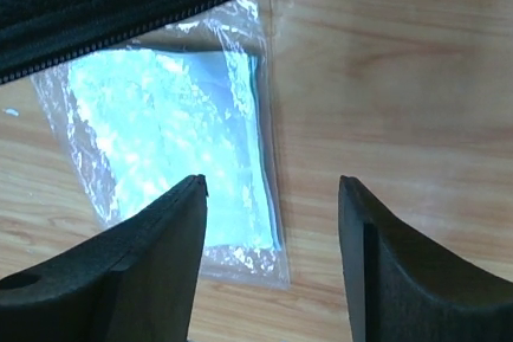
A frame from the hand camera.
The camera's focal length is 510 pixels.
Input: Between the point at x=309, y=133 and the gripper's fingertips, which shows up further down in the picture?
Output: The gripper's fingertips.
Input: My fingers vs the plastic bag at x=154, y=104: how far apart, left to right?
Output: Left 43 mm.
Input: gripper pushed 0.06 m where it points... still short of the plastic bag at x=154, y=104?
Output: Nope.
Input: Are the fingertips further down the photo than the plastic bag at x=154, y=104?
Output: Yep.
